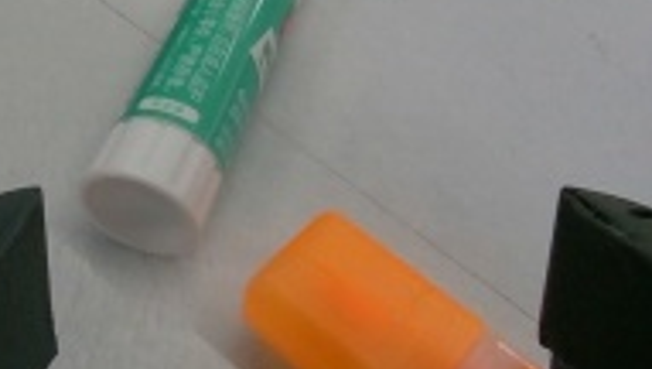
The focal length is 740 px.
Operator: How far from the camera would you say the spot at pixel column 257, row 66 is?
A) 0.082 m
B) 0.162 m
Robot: B) 0.162 m
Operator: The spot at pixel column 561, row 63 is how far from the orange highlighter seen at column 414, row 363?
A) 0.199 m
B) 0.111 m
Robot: B) 0.111 m
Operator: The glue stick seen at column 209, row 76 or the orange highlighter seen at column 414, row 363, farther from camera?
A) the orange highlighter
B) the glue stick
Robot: B) the glue stick
